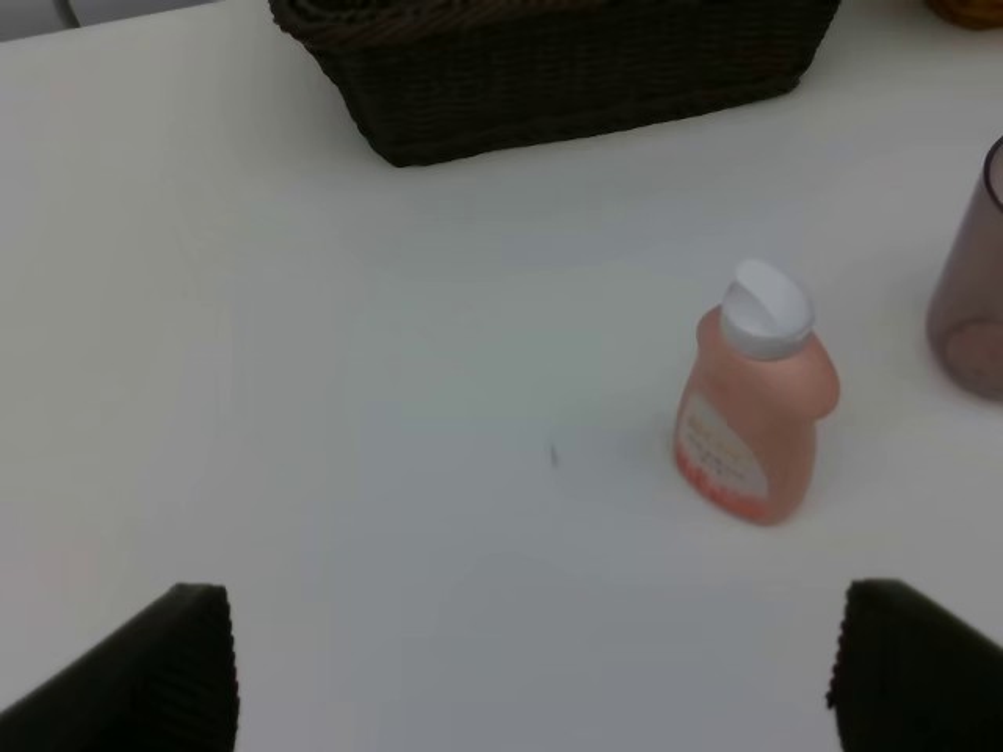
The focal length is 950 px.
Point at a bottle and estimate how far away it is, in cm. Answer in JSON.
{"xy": [753, 414], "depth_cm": 31.8}
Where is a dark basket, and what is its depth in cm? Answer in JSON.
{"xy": [549, 80], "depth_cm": 46.0}
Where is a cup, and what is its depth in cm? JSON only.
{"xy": [972, 300], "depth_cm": 36.3}
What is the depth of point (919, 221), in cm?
46.1
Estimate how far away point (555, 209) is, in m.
0.475
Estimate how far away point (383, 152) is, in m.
0.483
